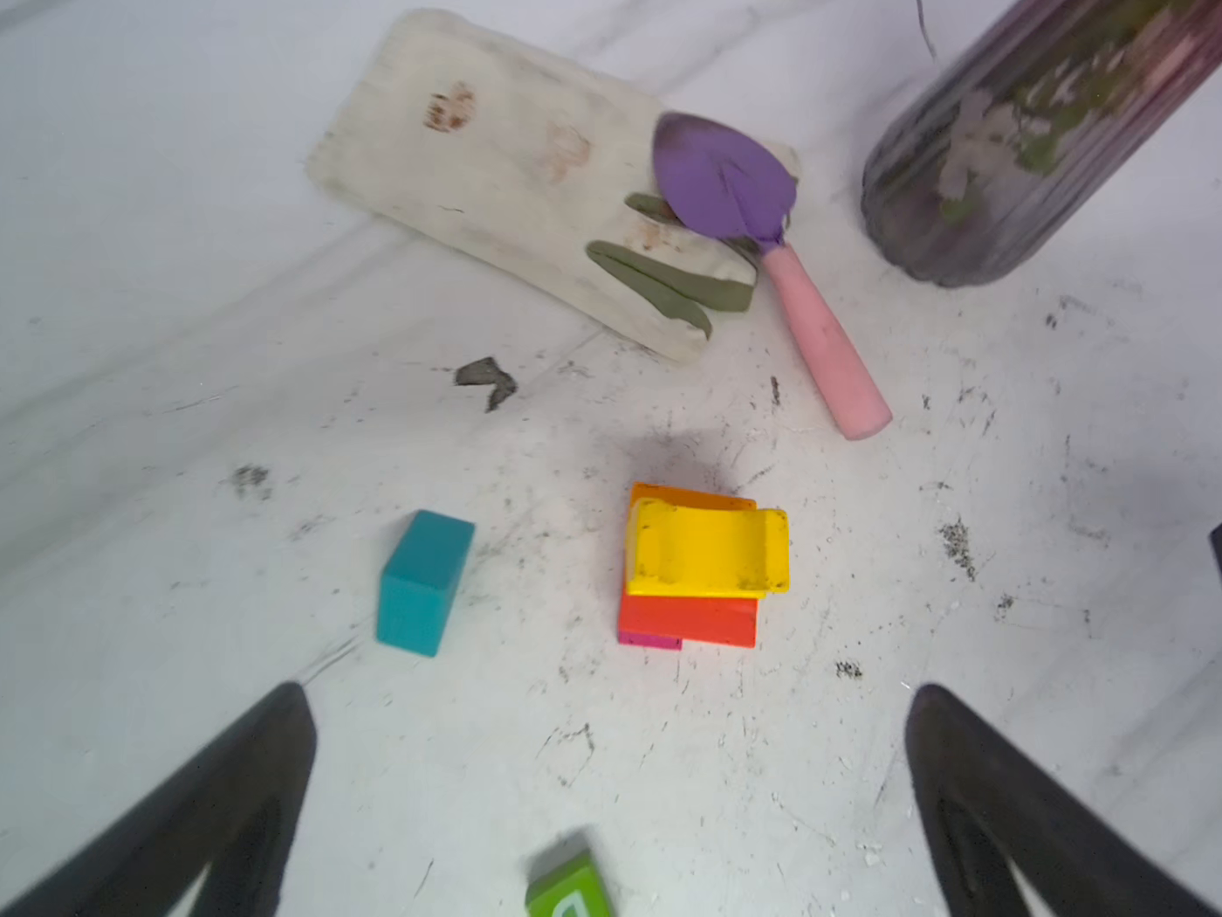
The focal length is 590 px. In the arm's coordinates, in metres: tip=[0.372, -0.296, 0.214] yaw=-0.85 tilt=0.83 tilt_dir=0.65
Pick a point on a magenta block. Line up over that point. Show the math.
Magenta block: at (648, 640)
Where the gripper would land: (578, 660)
Gap right in the picture ≈ 0.031 m
Gap up in the picture ≈ 0.008 m
Picture right, in the arm's axes = (cos(yaw), sin(yaw)) = (cos(-0.85), sin(-0.85)) = (0.660, -0.751)
Picture up, in the arm's axes = (-sin(yaw), cos(yaw)) = (0.751, 0.660)
Move = gap right × picture right + gap up × picture up = 0.031 × (0.660, -0.751) + 0.008 × (0.751, 0.660) = (0.026, -0.018) m
Goal = tip + move = (0.372, -0.296) + (0.026, -0.018) = (0.398, -0.314) m
Length of the move = √(0.026² + (-0.018)²) = 0.032 m
Lined up before moving (within 0.02 m)? 0.032 ≥ 0.02, so no
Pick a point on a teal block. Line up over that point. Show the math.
Teal block: at (423, 582)
Where the gripper would land: (578, 660)
Gap right in the picture ≈ -0.067 m
Gap up in the picture ≈ 0.031 m
Picture right, in the arm's axes = (cos(yaw), sin(yaw)) = (cos(-0.85), sin(-0.85)) = (0.660, -0.751)
Picture up, in the arm's axes = (-sin(yaw), cos(yaw)) = (0.751, 0.660)
Move = gap right × picture right + gap up × picture up = -0.067 × (0.660, -0.751) + 0.031 × (0.751, 0.660) = (-0.021, 0.071) m
Goal = tip + move = (0.372, -0.296) + (-0.021, 0.071) = (0.351, -0.225) m
Length of the move = √((-0.021)² + 0.071²) = 0.074 m
Lined up before moving (within 0.02 m)? 0.074 ≥ 0.02, so no
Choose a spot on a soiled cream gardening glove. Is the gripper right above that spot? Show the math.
Soiled cream gardening glove: at (518, 160)
Where the gripper would land: (578, 660)
Gap right in the picture ≈ -0.038 m
Gap up in the picture ≈ 0.245 m
Picture right, in the arm's axes = (cos(yaw), sin(yaw)) = (cos(-0.85), sin(-0.85)) = (0.660, -0.751)
Picture up, in the arm's axes = (-sin(yaw), cos(yaw)) = (0.751, 0.660)
Move = gap right × picture right + gap up × picture up = -0.038 × (0.660, -0.751) + 0.245 × (0.751, 0.660) = (0.159, 0.190) m
Goal = tip + move = (0.372, -0.296) + (0.159, 0.190) = (0.531, -0.106) m
Length of the move = √(0.159² + 0.190²) = 0.248 m
Lined up (within 0.02 m)? 0.248 ≥ 0.02, so no
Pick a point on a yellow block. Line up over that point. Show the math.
Yellow block: at (707, 553)
Where the gripper would land: (578, 660)
Gap right in the picture ≈ 0.047 m
Gap up in the picture ≈ 0.038 m
Picture right, in the arm's axes = (cos(yaw), sin(yaw)) = (cos(-0.85), sin(-0.85)) = (0.660, -0.751)
Picture up, in the arm's axes = (-sin(yaw), cos(yaw)) = (0.751, 0.660)
Move = gap right × picture right + gap up × picture up = 0.047 × (0.660, -0.751) + 0.038 × (0.751, 0.660) = (0.060, -0.010) m
Goal = tip + move = (0.372, -0.296) + (0.060, -0.010) = (0.432, -0.306) m
Length of the move = √(0.060² + (-0.010)²) = 0.061 m
Lined up before moving (within 0.02 m)? 0.061 ≥ 0.02, so no
